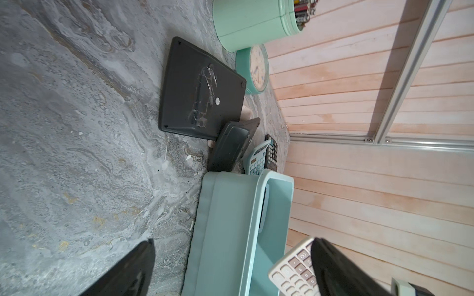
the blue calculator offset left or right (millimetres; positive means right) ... 64
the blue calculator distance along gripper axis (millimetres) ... 359
